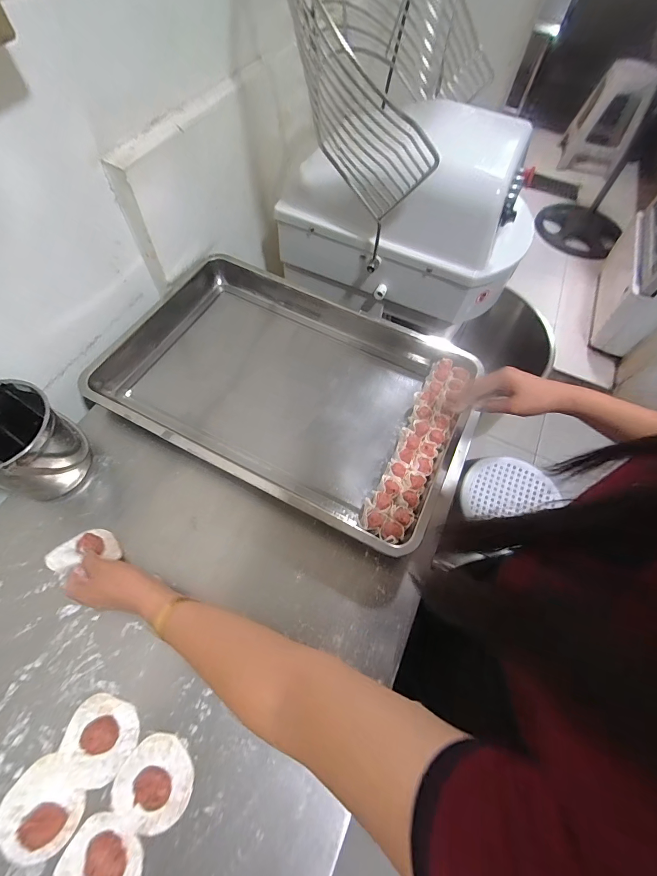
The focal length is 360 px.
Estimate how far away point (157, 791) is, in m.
0.387
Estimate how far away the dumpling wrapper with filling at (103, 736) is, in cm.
40.8
